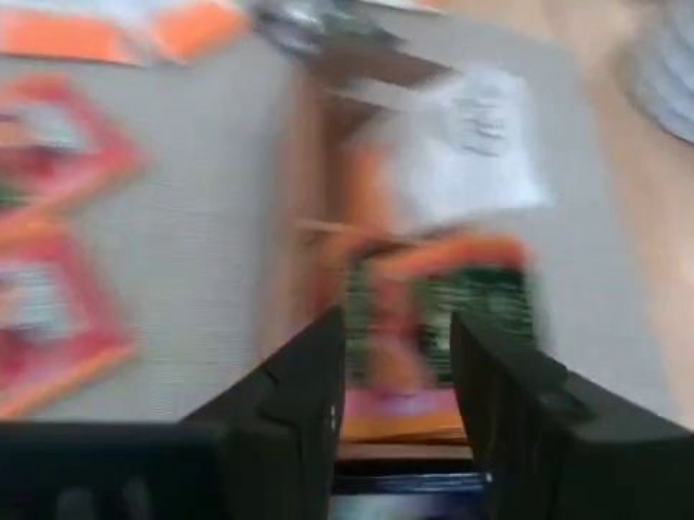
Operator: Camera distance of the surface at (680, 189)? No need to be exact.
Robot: 34 cm
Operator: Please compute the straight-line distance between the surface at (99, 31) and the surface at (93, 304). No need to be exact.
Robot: 15 cm
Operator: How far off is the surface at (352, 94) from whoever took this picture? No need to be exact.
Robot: 22 cm
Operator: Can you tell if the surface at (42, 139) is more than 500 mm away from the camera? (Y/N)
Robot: N
